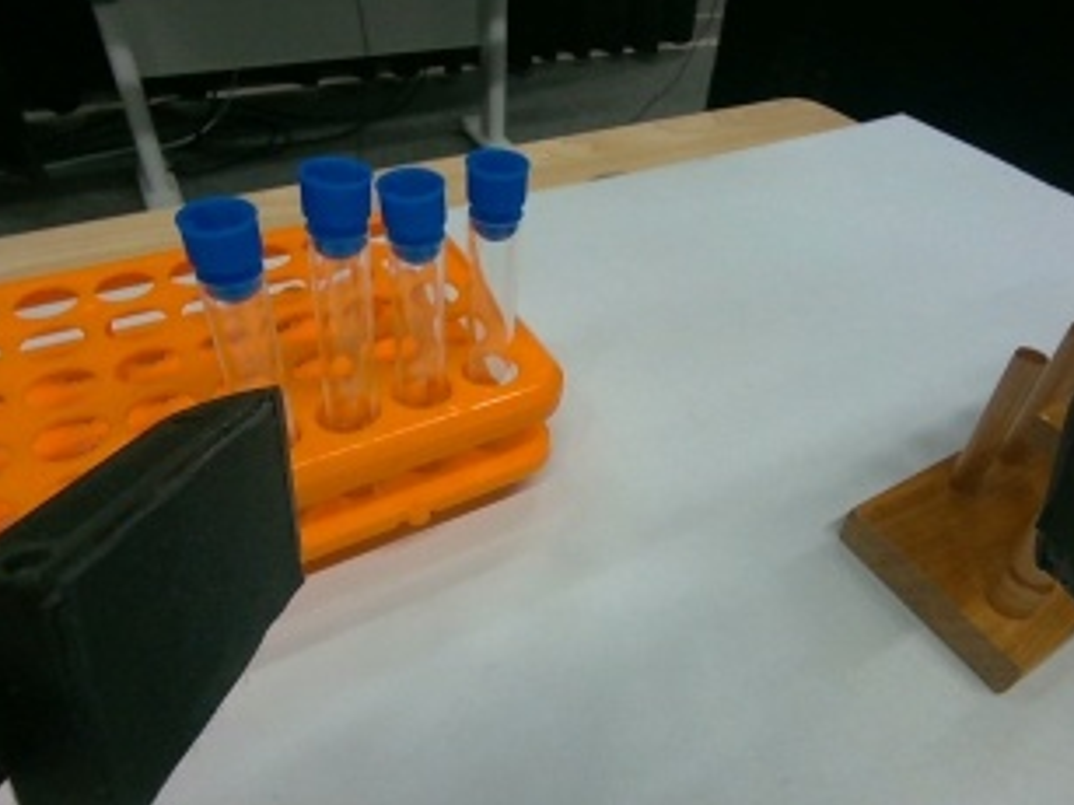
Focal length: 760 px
Width-wise, the blue-capped test tube at column 334, row 176 comes in at 1.3 cm.
The blue cap at column 411, row 187 measures 1.5 cm across.
In camera coordinates, the blue cap at column 411, row 187 has a depth of 18.1 cm.
Judging from the image, the blue cap at column 411, row 187 is about 2.2 cm long.
The blue-capped test tube at column 334, row 176 appears at a camera distance of 17.3 cm.
